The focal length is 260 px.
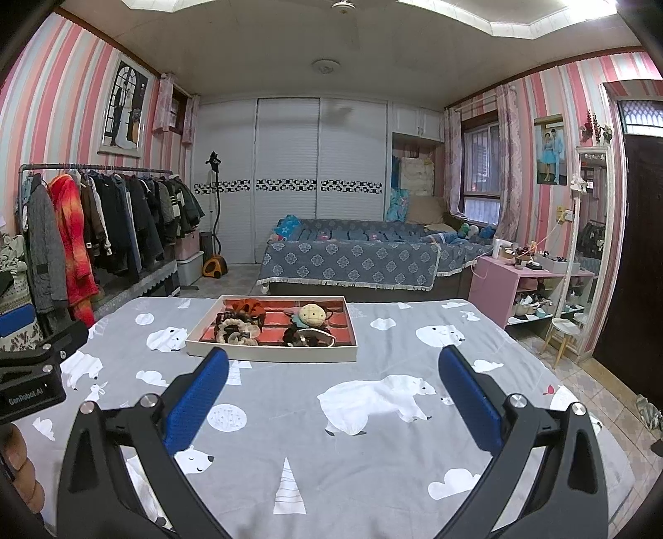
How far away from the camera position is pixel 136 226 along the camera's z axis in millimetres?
1522

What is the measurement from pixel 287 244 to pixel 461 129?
3.198m

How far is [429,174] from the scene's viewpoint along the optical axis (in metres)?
3.723

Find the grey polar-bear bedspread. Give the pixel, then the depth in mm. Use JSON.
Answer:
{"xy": [352, 435], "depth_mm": 284}

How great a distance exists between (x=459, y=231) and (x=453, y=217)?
1.413 feet

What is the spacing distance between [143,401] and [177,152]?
3.932m

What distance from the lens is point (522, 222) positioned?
6.722ft

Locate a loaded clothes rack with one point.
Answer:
(95, 216)

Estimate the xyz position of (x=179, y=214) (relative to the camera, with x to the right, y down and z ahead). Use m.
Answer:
(-1.487, -0.564, 2.137)

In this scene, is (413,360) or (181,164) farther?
(181,164)

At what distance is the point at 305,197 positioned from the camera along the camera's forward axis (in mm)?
3608

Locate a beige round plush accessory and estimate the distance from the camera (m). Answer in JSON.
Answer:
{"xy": [312, 315], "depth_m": 0.558}

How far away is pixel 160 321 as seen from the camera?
1.741 feet

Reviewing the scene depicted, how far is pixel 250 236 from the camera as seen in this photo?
3.656 meters

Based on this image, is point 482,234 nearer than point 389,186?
Yes

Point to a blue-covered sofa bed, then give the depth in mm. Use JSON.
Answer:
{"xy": [352, 253], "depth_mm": 1785}

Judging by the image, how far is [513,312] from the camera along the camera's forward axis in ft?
5.203

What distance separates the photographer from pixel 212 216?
3459 millimetres

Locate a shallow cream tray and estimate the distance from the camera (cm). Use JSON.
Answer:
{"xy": [269, 351], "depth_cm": 43.5}

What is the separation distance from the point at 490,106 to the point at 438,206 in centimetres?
182.2

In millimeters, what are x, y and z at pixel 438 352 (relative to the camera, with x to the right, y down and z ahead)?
(212, 159, 459)

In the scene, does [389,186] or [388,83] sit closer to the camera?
[388,83]

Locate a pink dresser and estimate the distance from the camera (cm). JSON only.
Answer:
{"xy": [510, 282], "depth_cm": 150.0}
